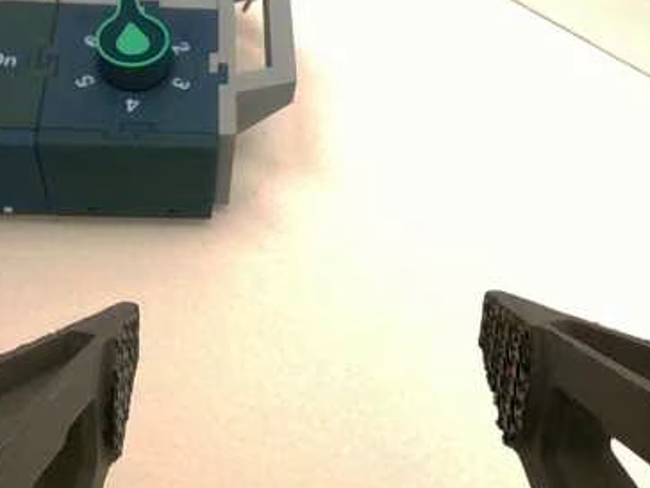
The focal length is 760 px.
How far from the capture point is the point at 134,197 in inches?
17.38

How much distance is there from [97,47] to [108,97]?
28 millimetres

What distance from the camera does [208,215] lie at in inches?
18.27

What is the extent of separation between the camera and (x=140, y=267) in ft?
1.50

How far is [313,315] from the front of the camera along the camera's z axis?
18.00 inches

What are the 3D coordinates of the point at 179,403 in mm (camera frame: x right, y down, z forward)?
(-81, 87, 420)

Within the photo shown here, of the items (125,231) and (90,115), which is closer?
(90,115)

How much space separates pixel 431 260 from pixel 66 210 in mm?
227

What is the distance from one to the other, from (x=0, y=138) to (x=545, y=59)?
0.40 meters

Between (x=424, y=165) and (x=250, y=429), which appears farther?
(x=424, y=165)

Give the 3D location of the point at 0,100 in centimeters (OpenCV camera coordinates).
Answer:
(-17.6, -7.8, 39.6)

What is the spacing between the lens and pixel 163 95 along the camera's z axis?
0.41 m

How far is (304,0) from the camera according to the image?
1.918 feet

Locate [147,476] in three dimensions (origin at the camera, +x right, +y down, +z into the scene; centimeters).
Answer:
(-9.4, 12.1, 39.9)

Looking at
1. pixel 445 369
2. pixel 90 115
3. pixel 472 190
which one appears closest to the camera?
pixel 90 115

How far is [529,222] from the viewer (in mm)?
511

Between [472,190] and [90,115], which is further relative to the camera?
[472,190]

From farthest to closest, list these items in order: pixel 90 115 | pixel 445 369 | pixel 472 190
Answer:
pixel 472 190 > pixel 445 369 > pixel 90 115

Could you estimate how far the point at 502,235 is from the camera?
503mm

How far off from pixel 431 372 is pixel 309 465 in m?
0.09

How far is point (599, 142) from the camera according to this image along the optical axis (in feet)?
1.81

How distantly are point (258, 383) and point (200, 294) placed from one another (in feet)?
0.21

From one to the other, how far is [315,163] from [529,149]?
0.15m
